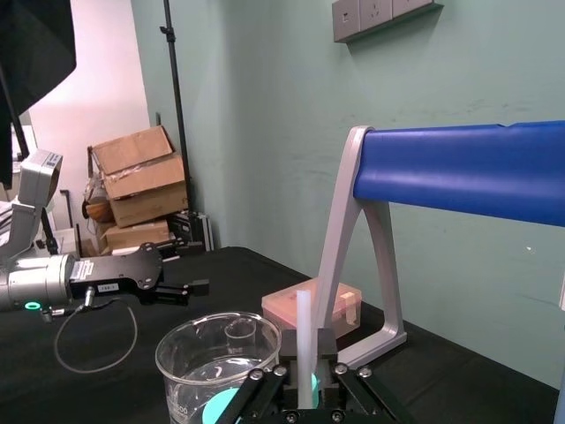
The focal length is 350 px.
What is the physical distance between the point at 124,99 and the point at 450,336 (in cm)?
239.0

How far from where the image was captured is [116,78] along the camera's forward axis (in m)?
2.283

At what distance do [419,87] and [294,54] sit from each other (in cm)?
44.8

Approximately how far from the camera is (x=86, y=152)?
225.7cm

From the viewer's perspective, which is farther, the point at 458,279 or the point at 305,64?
the point at 305,64

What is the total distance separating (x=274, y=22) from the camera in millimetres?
1062

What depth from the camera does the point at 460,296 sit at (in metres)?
0.716

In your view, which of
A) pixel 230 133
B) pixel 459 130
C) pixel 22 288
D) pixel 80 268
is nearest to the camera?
pixel 459 130

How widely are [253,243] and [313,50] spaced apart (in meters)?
0.783

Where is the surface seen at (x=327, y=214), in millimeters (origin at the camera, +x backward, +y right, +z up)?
(-1022, 120, 10)

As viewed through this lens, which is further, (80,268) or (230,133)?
(230,133)

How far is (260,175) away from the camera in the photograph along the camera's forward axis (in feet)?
4.260

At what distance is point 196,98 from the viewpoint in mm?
1680

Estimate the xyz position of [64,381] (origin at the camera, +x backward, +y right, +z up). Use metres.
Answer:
(-0.412, -0.266, -0.196)

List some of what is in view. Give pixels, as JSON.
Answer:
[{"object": "rod", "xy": [303, 327]}]

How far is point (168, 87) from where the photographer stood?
1.998m

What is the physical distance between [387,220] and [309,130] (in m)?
0.681

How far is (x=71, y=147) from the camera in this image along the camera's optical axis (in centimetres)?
220.5
